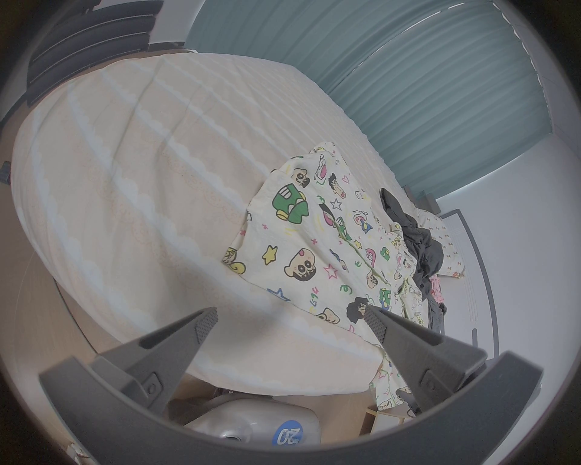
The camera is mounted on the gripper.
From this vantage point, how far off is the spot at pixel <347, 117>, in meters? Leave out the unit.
0.943
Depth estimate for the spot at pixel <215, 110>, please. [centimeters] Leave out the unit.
20.6
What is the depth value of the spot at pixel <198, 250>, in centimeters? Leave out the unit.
12.9
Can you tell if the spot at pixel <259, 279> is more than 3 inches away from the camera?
yes
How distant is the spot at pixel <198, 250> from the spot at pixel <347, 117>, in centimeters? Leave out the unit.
128.1
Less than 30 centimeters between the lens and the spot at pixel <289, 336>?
yes
